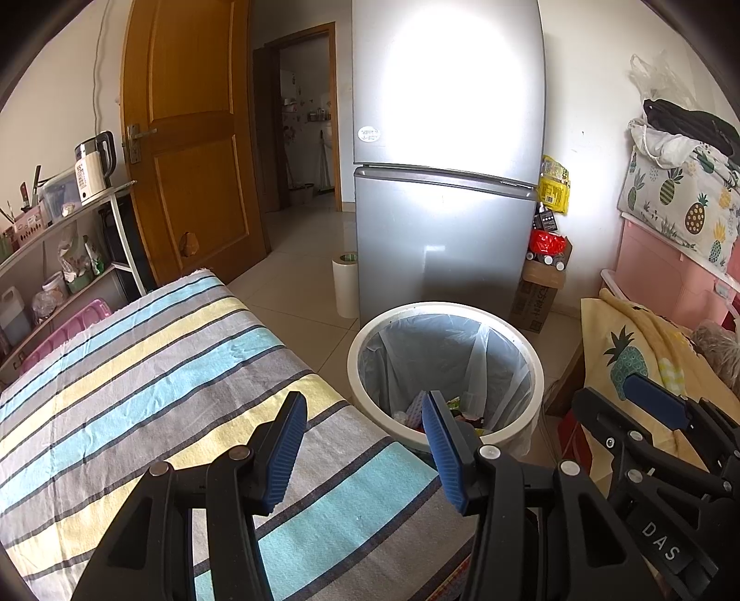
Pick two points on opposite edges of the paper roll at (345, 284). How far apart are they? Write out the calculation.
Physical size ≈ 26.7 cm
Endpoints: (344, 253), (347, 318)
Apparent size = √((347 − 344)² + (318 − 253)²) = 65 px
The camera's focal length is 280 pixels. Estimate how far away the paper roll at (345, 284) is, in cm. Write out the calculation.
Depth = focal length × physical size / apparent size = 280 × 26.7 / 65 = 115.0 cm
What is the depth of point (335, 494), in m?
0.168
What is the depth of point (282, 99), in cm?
250.6
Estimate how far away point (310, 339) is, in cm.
108.7
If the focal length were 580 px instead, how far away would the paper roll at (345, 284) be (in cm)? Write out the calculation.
Depth = focal length × physical size / apparent size = 580 × 26.7 / 65 = 238.2 cm
